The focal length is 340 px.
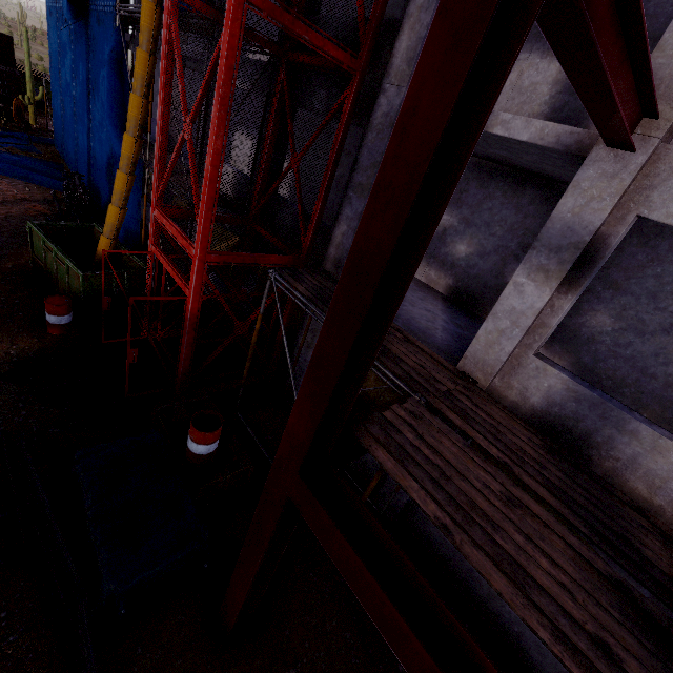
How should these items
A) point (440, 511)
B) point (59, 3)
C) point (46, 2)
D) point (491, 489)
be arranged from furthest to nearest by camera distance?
1. point (46, 2)
2. point (59, 3)
3. point (491, 489)
4. point (440, 511)

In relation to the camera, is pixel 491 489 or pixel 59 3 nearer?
pixel 491 489

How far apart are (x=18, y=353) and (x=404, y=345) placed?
905cm

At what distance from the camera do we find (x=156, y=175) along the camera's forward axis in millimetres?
7539

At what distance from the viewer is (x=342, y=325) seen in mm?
2436

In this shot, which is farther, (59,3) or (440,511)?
(59,3)

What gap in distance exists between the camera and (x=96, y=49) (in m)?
13.8

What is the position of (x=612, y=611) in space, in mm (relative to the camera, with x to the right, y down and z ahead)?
(2310, 2302, 2816)

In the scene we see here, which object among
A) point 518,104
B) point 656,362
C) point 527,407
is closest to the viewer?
point 527,407

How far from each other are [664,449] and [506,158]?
6214 millimetres

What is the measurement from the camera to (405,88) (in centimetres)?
611

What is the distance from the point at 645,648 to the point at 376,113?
8031 mm

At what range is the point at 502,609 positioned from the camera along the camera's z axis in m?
6.06

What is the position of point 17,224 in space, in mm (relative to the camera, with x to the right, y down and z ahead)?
(-12463, -4373, 13141)

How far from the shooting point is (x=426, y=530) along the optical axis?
23.1 ft

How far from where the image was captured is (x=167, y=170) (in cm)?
718

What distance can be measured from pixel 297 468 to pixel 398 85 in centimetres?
677

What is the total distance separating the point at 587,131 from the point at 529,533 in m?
5.11

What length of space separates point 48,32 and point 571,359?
108 ft

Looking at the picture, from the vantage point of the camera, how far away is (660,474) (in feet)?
14.2

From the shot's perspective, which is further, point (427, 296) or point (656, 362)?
point (427, 296)

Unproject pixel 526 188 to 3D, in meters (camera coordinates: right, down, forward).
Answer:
(4.82, -3.75, 8.54)

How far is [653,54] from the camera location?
3.85m
